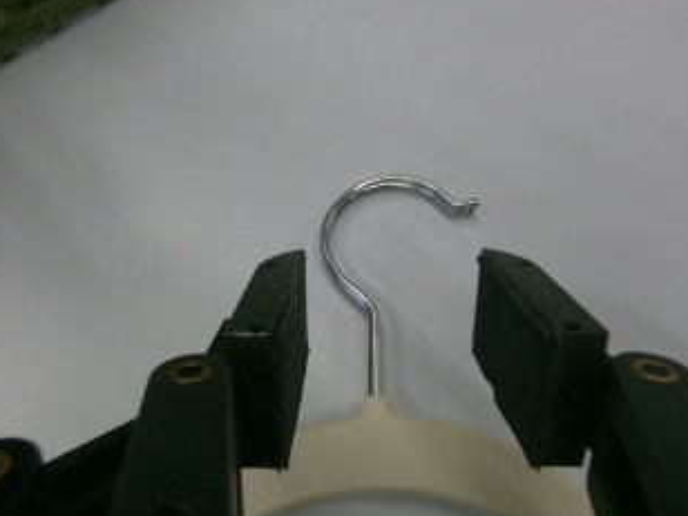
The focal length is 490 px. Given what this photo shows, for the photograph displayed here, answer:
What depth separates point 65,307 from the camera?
171 mm

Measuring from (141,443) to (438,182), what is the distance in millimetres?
140

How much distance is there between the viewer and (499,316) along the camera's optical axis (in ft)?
0.29

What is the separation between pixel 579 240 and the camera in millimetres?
155

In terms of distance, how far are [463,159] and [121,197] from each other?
132 mm

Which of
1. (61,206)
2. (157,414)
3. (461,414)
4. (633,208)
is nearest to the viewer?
(157,414)

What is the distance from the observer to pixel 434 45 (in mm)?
207

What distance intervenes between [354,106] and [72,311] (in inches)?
5.11

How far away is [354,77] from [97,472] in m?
0.18

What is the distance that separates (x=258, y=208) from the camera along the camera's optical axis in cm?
17.9

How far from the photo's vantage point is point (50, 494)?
5.9cm

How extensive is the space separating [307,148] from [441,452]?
11.9cm

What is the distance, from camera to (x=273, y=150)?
0.19 metres

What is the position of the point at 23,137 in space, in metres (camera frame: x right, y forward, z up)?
(-0.141, 0.214, 0.053)

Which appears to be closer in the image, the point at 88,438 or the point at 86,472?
the point at 86,472

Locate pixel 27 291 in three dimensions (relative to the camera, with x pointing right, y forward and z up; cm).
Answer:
(-11.4, 17.6, -1.2)

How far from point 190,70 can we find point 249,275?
11.3 cm

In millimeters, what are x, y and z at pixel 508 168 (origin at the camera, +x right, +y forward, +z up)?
(59, 172, 32)

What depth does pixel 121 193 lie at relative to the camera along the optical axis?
0.629 ft

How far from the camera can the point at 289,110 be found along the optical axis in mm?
201

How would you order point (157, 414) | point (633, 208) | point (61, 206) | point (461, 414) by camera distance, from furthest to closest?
point (61, 206)
point (633, 208)
point (461, 414)
point (157, 414)

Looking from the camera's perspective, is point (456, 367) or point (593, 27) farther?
point (593, 27)

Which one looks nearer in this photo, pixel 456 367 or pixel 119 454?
pixel 119 454
